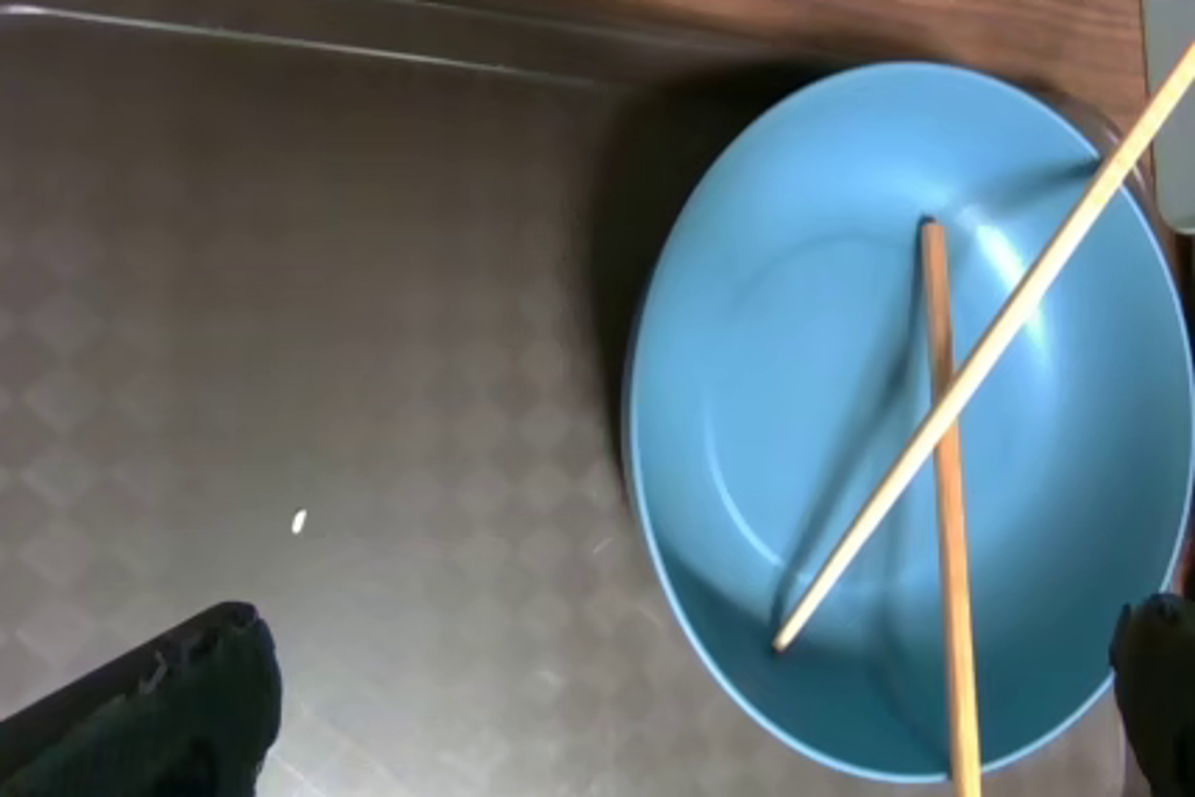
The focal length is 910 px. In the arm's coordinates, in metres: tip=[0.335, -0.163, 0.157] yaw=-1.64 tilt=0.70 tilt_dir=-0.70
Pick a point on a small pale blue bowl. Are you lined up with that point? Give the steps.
Small pale blue bowl: pixel (778, 372)
Where the gripper would land if lowered straight down: (414, 502)
Offset right in the image ≈ 0.110 m
Offset up in the image ≈ 0.038 m
Image right, in the arm's axes = (cos(yaw), sin(yaw)) = (cos(-1.64), sin(-1.64)) = (-0.069, -0.998)
Image up, in the arm's axes = (-sin(yaw), cos(yaw)) = (0.998, -0.069)
Move = offset right * image right + offset up * image up = 0.110 * (-0.069, -0.998) + 0.038 * (0.998, -0.069) = (0.030, -0.112) m
New position = tip + move = (0.335, -0.163) + (0.030, -0.112) = (0.365, -0.275) m
Distance to move = sqrt(0.030^2 + (-0.112)^2) = 0.116 m
Lined up (within 0.02 m)? 0.116 >= 0.02, so no
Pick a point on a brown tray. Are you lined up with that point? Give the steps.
Brown tray: pixel (232, 215)
Where the gripper would land if lowered straight down: (414, 502)
Offset right in the image ≈ -0.048 m
Offset up in the image ≈ 0.073 m
Image right, in the arm's axes = (cos(yaw), sin(yaw)) = (cos(-1.64), sin(-1.64)) = (-0.069, -0.998)
Image up, in the arm's axes = (-sin(yaw), cos(yaw)) = (0.998, -0.069)
Move = offset right * image right + offset up * image up = -0.048 * (-0.069, -0.998) + 0.073 * (0.998, -0.069) = (0.076, 0.043) m
New position = tip + move = (0.335, -0.163) + (0.076, 0.043) = (0.411, -0.120) m
Distance to move = sqrt(0.076^2 + 0.043^2) = 0.087 m
Lined up (within 0.02 m)? 0.087 >= 0.02, so no
